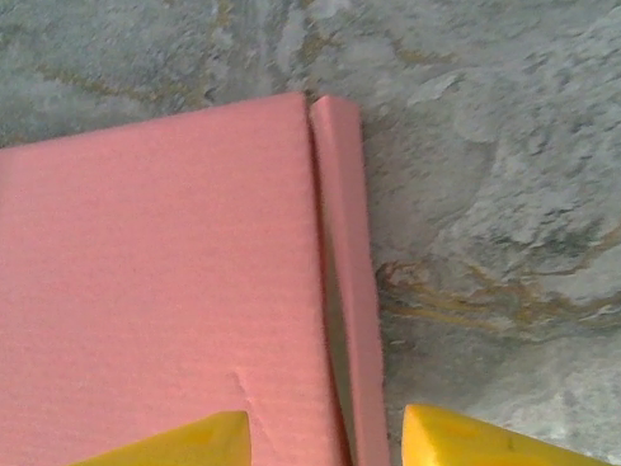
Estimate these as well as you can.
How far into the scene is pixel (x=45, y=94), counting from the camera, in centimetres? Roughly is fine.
19 centimetres
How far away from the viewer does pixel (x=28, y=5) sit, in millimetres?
187 millimetres
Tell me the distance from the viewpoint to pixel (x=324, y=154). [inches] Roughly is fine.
4 inches
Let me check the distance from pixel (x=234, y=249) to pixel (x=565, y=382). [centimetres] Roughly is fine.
10 centimetres
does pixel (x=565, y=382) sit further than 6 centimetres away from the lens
yes
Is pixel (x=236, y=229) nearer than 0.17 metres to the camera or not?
yes
